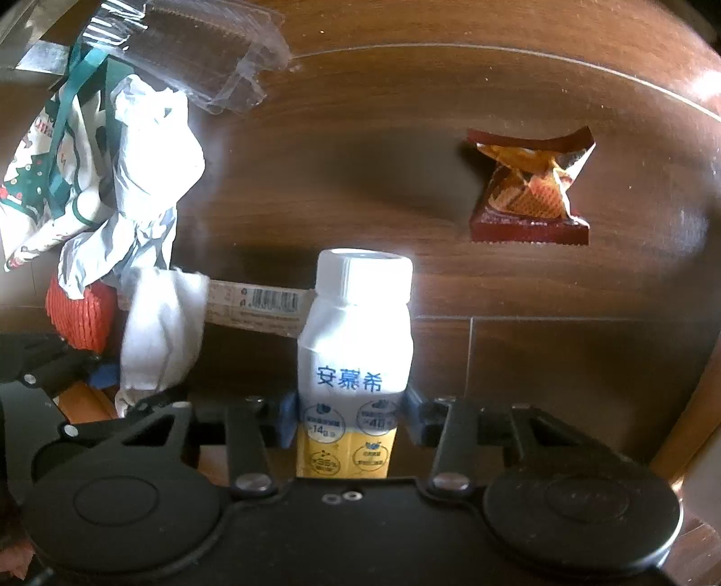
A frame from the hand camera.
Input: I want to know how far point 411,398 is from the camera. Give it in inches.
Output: About 4.4 inches.
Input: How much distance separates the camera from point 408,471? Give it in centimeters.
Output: About 19.1 centimeters.
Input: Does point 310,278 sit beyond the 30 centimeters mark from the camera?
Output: No
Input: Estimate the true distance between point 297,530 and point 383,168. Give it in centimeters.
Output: Roughly 15.9 centimeters.
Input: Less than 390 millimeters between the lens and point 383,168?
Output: Yes
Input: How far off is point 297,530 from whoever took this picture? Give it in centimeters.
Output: It's roughly 4.5 centimeters from the lens.
